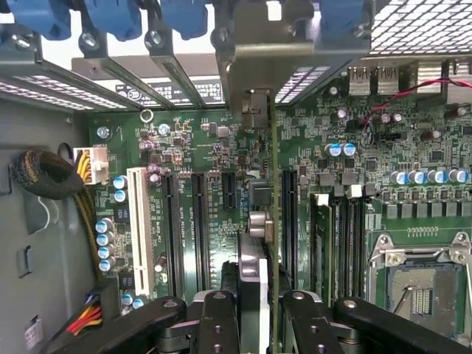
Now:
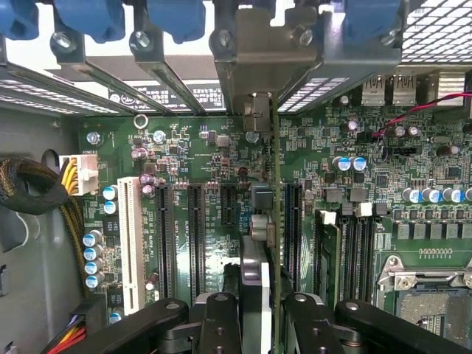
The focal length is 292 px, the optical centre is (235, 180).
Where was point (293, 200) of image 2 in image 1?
[289, 185]
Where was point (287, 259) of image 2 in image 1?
[285, 240]
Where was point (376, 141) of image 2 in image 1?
[363, 128]
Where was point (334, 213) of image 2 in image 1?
[327, 195]
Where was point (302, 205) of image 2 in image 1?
[297, 189]
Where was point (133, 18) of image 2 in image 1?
[147, 20]
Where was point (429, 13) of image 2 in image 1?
[398, 10]
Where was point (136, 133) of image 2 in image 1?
[142, 126]
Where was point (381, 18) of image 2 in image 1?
[349, 15]
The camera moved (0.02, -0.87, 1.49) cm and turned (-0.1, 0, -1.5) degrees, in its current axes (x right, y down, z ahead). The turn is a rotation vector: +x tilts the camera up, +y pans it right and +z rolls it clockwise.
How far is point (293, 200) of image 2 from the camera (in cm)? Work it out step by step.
Match in image 1: (289, 185)
Lens distortion: small
With the camera's turn undone = (289, 185) rotated by (0.1, 0, 1.5) degrees = (289, 186)
Parallax in y = 186 - 200 = -14 px
Pixels from centre = 186 - 180 = 6 px
Depth = (focal length * move down - pixels from centre * move ahead) / parallax = (292 * (-0.87) - 6 * 1.49) / (-14) = (-254.04 - 8.94) / (-14) = -262.98 / (-14) = 18.8 cm
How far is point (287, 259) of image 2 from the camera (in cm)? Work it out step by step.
Match in image 1: (285, 240)
Lens distortion: small
With the camera's turn undone = (285, 240) rotated by (0.1, 0, 1.5) degrees = (283, 241)
Parallax in y = 241 - 259 = -18 px
Pixels from centre = 241 - 180 = 61 px
Depth = (focal length * move down - pixels from centre * move ahead) / parallax = (292 * (-0.87) - 61 * 1.49) / (-18) = (-254.04 - 90.89) / (-18) = -344.93 / (-18) = 19.2 cm
